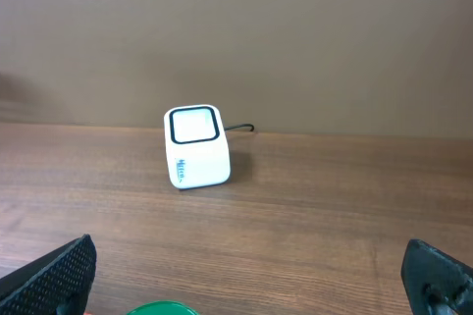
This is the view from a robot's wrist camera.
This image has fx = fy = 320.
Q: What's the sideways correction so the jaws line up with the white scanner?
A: left by 3.1 inches
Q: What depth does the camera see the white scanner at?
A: approximately 18.5 inches
